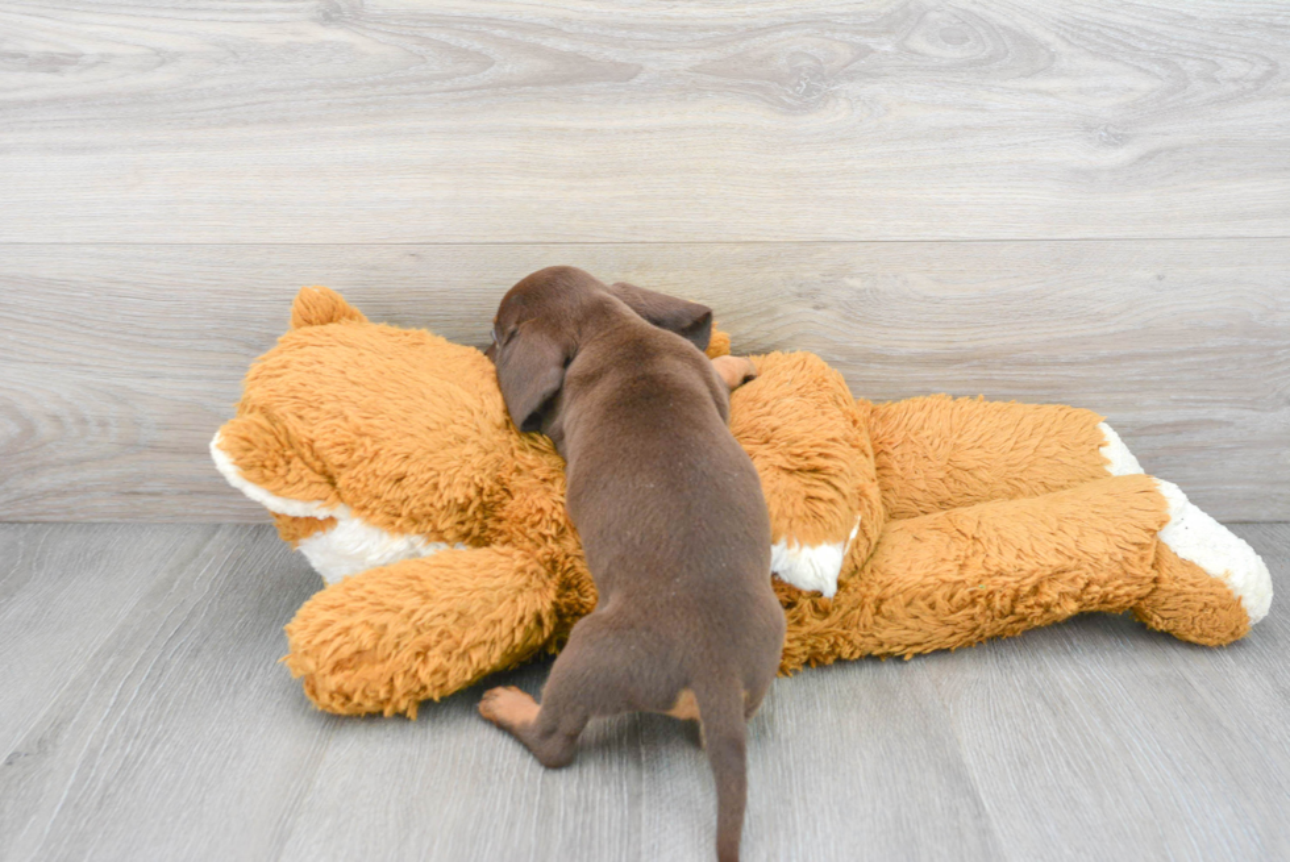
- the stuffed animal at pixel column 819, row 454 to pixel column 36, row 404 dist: 22.7 inches
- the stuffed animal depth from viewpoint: 31.0 inches
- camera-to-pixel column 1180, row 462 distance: 37.7 inches
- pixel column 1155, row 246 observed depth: 35.0 inches
